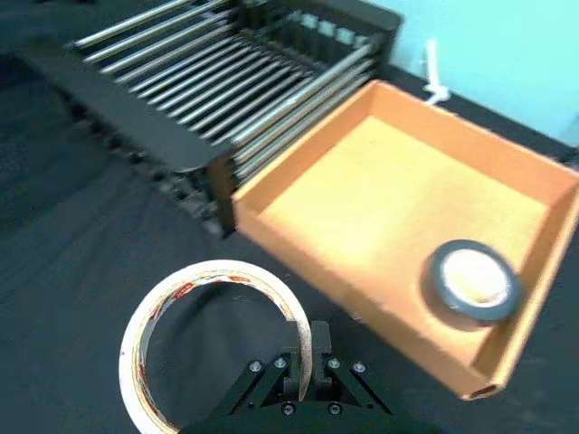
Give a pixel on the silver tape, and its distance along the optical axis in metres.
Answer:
(473, 281), 0.258 metres

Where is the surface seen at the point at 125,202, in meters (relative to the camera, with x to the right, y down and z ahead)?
(-0.142, -0.016, 0.303)

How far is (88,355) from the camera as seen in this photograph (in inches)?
8.97

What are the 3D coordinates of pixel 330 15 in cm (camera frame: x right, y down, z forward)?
(3.8, -20.0, 34.3)

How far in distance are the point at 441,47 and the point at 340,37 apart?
4.59 inches

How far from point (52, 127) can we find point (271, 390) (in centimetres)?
36.0

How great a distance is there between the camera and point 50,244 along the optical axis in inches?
10.92

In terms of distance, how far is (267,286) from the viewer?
7.55 inches

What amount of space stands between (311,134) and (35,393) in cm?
26.1

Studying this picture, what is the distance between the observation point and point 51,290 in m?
0.26

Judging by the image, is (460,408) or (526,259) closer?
(460,408)

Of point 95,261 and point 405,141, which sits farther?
point 405,141

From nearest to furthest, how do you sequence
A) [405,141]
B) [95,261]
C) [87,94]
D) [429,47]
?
[87,94], [95,261], [405,141], [429,47]

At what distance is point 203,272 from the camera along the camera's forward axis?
0.638 feet

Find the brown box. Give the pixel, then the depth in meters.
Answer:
(298, 177), 0.319 meters

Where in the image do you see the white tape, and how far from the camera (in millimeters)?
(144, 316), 183 millimeters

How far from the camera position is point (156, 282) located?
0.852 ft

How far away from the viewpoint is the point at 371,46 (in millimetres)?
314

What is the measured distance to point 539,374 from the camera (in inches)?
8.91

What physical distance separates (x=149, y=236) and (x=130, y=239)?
1.5cm
